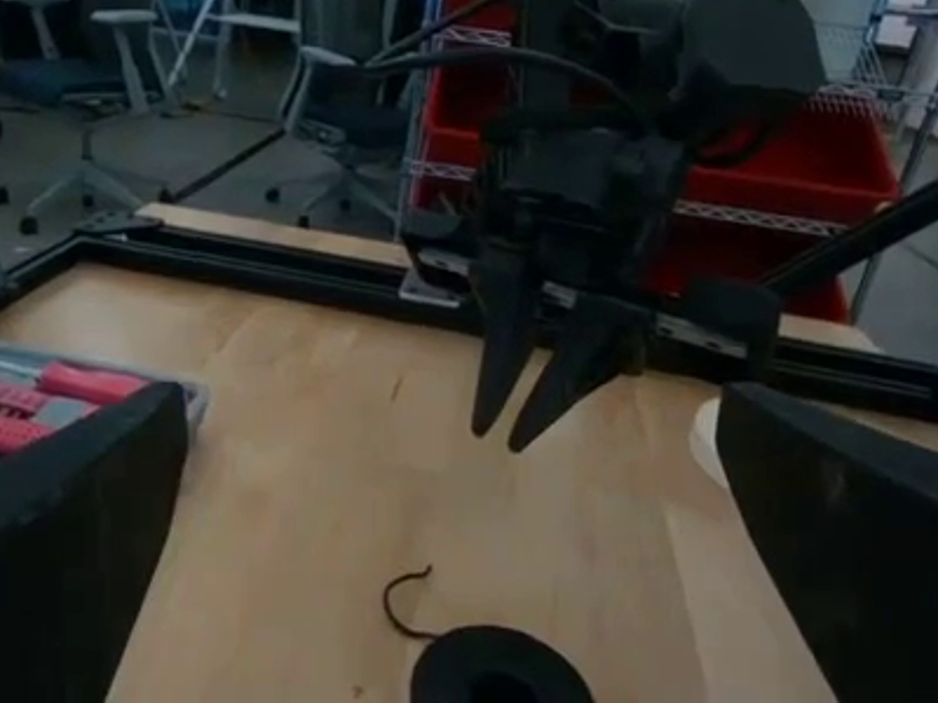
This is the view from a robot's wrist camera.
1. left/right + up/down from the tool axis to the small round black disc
right 2.7 centimeters, then down 18.4 centimeters
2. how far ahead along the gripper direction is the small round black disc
13.0 centimeters
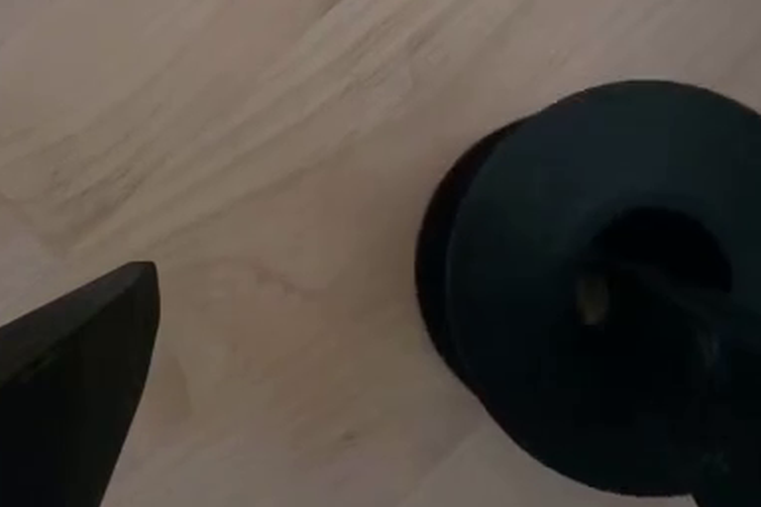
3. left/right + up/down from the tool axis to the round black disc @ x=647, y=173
right 4.6 centimeters, then up 1.9 centimeters
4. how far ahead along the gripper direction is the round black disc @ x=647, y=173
0.8 centimeters
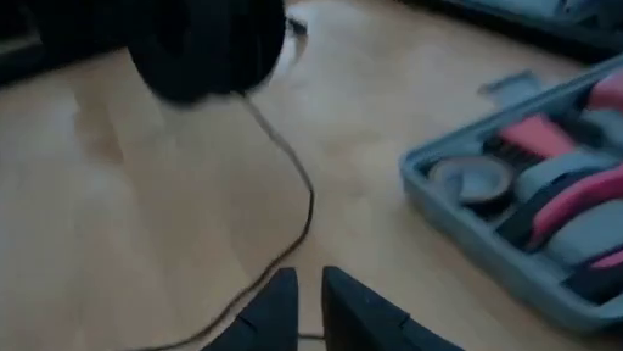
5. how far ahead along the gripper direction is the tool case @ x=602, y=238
6.3 centimeters
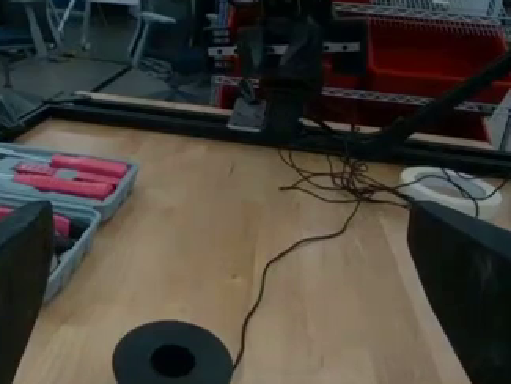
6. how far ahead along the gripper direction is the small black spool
14.9 centimeters
